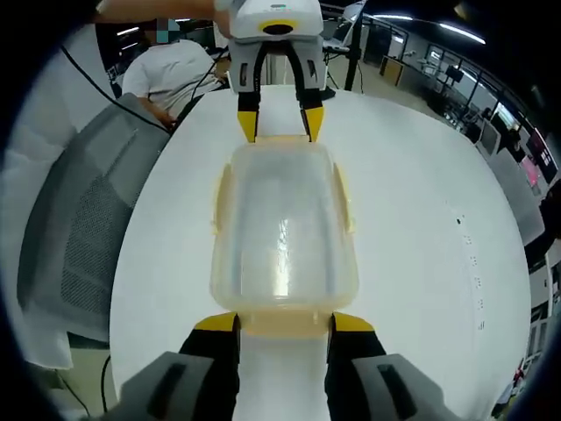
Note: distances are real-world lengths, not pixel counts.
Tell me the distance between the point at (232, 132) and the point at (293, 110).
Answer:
15.1 cm
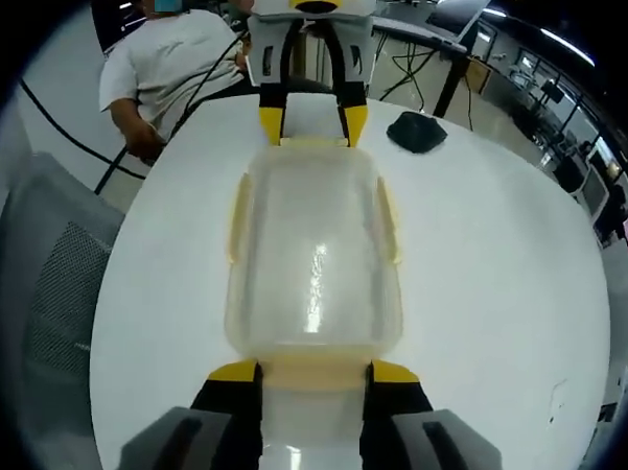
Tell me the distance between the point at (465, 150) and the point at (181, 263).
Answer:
40.3 cm
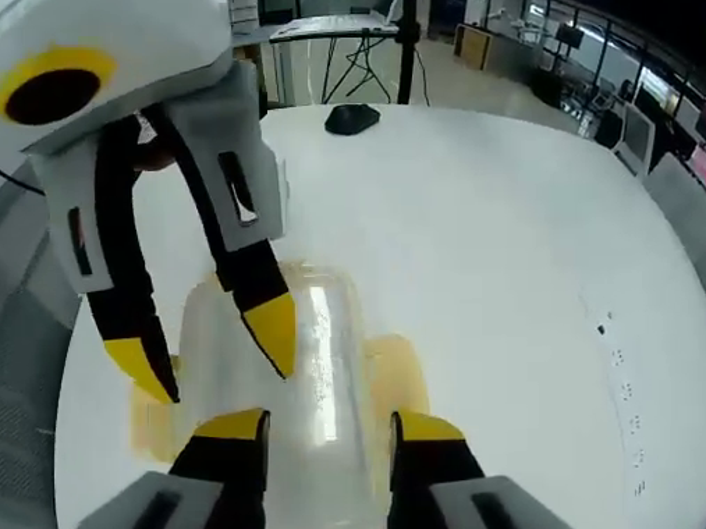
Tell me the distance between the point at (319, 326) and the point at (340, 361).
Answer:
3.4 cm
